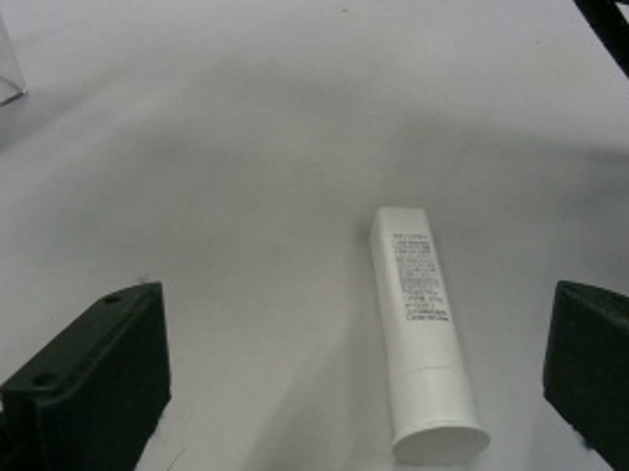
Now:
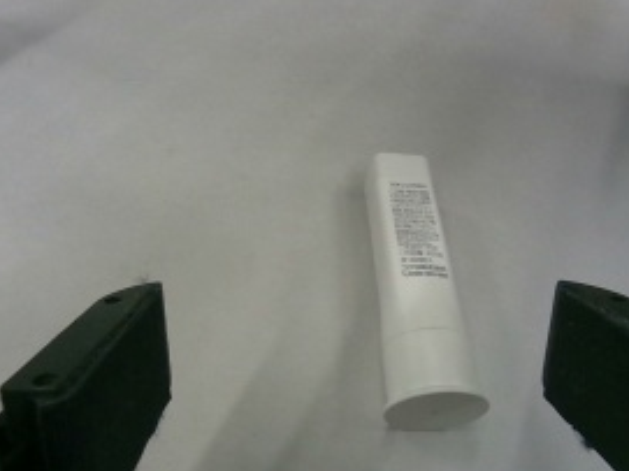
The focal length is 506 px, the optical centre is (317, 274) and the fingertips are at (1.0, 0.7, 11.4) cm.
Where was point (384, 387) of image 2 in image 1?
[392, 423]
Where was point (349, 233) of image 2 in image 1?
[356, 280]
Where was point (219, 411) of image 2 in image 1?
[239, 448]
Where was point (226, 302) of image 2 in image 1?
[243, 345]
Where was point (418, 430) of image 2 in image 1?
[425, 465]
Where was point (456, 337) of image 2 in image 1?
[458, 376]
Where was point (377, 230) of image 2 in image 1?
[382, 278]
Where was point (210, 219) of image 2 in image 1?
[226, 267]
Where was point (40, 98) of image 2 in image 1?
[72, 160]
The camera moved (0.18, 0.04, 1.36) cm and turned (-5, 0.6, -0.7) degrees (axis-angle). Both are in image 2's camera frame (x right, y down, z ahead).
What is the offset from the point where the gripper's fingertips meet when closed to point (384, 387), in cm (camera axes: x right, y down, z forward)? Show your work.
In image 1: (392, 423)
Lens distortion: small, but the parallax is too slight for a reliable depth
Depth by eye ≈ 13.2 cm
Right of the camera = (x - centre x) × depth / focal length = (384 - 317) × 13.2 / 506 = 1.7 cm
Down from the camera = (y - centre y) × depth / focal length = (387 - 274) × 13.2 / 506 = 2.9 cm
From the fingertips = (right, down, depth) - fingertips = (1.7, 2.9, 13.2) - (1.0, 0.7, 11.4) = (0.7, 2.2, 1.8) cm
Would the fingertips close on that exact spot? no
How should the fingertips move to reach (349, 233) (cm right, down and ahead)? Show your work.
In image 1: (356, 280)
Lens distortion: small
Corrected for the turn = (356, 280) rotated by (5, -0.6, 0.7) degrees = (351, 236)
Shift in y = 236 - 233 = 3 px, too small to triangulate
Depth by eye ≈ 17.6 cm
Right of the camera = (x - centre x) × depth / focal length = (349 - 317) × 17.6 / 506 = 1.1 cm
Down from the camera = (y - centre y) × depth / focal length = (233 - 274) × 17.6 / 506 = -1.4 cm
From the fingertips = (right, down, depth) - fingertips = (1.1, -1.4, 17.6) - (1.0, 0.7, 11.4) = (0.1, -2.1, 6.2) cm
Would the fingertips close on that exact spot? no
